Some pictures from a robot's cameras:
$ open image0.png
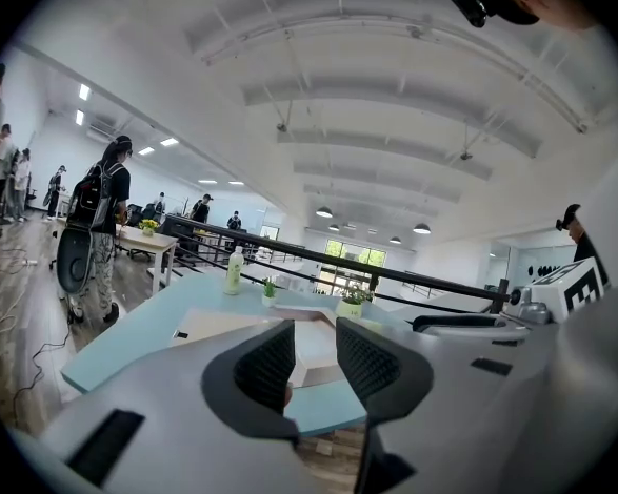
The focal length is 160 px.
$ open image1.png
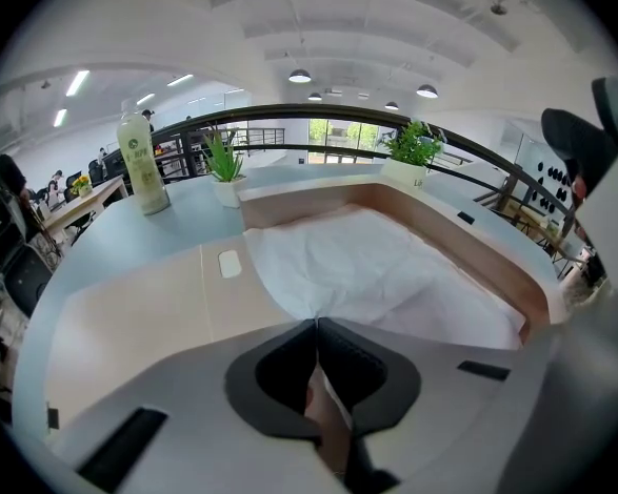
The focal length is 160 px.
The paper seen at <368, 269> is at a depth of 0.4 ft.
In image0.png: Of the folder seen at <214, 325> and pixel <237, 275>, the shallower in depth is the folder seen at <214, 325>.
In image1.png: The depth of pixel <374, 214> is 0.6 ft.
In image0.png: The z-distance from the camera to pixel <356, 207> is 20.8 ft.
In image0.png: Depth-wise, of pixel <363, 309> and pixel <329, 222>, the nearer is pixel <363, 309>.
